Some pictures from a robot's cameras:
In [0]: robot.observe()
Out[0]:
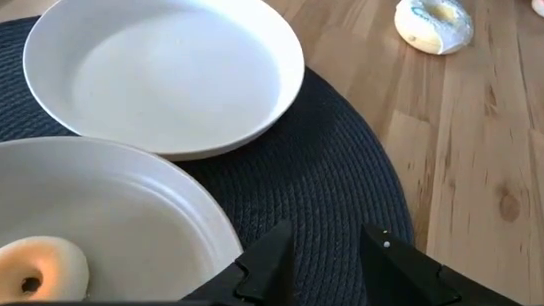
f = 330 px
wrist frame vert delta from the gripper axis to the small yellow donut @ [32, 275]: 3.7 centimeters down
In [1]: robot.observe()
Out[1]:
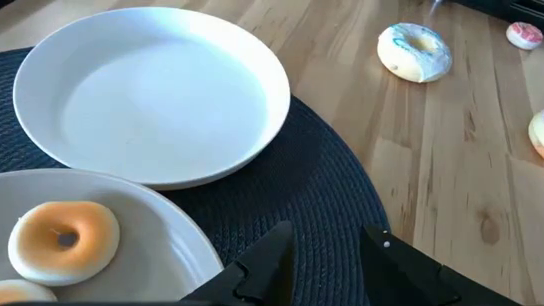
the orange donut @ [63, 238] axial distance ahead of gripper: 5.6 centimeters
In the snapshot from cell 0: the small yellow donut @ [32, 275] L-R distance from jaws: 13.9 centimeters to the left
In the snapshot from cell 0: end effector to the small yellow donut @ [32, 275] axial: 3.1 centimeters
